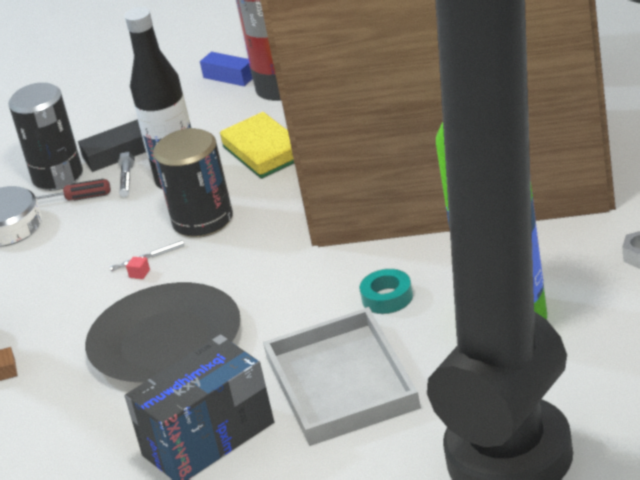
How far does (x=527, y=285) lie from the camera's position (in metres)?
1.723

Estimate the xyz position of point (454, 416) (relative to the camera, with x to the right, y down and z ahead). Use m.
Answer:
(0.125, 0.164, 1.806)

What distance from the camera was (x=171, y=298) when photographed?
85.36 inches

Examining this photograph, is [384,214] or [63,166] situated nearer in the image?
[384,214]

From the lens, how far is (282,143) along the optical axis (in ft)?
7.759

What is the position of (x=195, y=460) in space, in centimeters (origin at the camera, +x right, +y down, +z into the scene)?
(-12.3, 21.9, 192.9)

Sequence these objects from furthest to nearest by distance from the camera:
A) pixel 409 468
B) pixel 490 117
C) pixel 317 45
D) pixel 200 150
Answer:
pixel 200 150 > pixel 317 45 > pixel 409 468 > pixel 490 117

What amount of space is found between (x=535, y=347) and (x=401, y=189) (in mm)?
422

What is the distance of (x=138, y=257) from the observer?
222.9 centimetres

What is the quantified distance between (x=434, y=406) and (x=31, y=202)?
716 mm

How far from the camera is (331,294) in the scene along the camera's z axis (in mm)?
2142

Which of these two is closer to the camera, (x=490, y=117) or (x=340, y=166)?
(x=490, y=117)

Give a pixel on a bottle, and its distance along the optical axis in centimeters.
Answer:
[154,86], 228.3 centimeters

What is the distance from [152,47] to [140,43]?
0.051 feet

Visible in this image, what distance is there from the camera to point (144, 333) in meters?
2.135

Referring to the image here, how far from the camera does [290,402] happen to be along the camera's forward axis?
1985 mm

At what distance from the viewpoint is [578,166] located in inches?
84.44

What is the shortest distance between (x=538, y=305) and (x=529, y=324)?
0.867 feet
